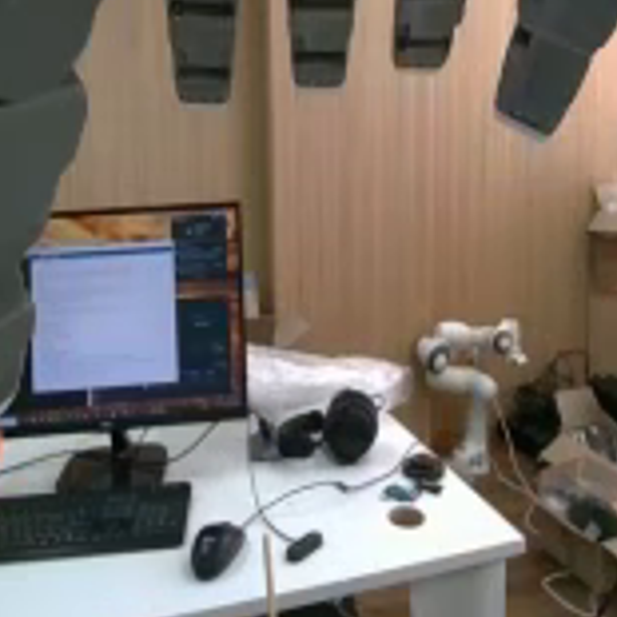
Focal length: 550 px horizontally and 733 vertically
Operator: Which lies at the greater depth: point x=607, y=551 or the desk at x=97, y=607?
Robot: In this photo, of point x=607, y=551 and the desk at x=97, y=607, the more distant one is point x=607, y=551.
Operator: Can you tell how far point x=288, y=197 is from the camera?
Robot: The camera is separated from point x=288, y=197 by 249 cm.
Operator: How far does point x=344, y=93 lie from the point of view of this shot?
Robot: The depth of point x=344, y=93 is 255 cm.
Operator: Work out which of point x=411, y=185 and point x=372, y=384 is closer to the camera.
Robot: Between point x=411, y=185 and point x=372, y=384, the one closer to the camera is point x=372, y=384.
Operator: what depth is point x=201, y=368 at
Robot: In this image, the depth of point x=201, y=368 is roughly 104 cm.
